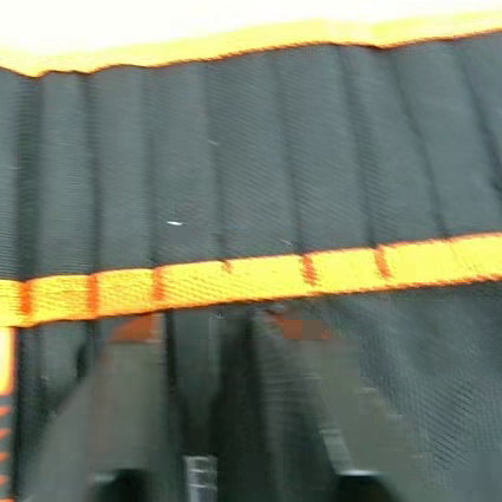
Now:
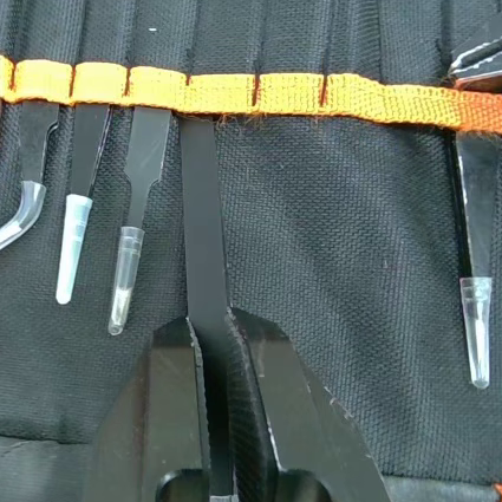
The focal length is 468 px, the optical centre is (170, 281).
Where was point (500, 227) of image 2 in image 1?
out of view
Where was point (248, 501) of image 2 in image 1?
on the gripper
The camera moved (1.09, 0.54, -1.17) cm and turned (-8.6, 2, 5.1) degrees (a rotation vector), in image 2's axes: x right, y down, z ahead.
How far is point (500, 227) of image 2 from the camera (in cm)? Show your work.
Same point in image 1: out of view, so can't triangulate
Estimated depth ≈ 11.0 cm
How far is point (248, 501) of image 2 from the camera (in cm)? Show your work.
Same point in image 1: it moves with the camera, so can't triangulate
Estimated depth ≈ 7.0 cm
